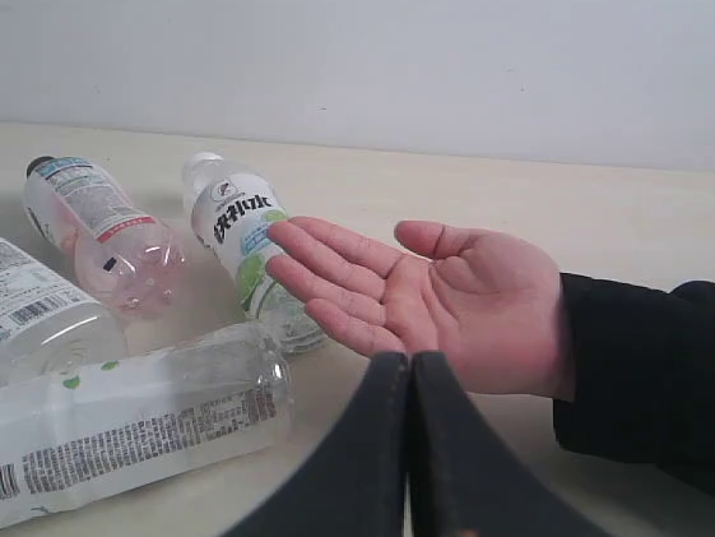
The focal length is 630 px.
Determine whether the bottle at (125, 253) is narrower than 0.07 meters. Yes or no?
Yes

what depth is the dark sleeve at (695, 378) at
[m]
Approx. 0.26 meters

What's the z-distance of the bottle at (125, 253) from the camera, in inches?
Approx. 15 inches

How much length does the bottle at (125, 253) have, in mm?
Approx. 141 millimeters

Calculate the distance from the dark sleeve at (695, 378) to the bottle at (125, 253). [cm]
Approx. 32 centimeters

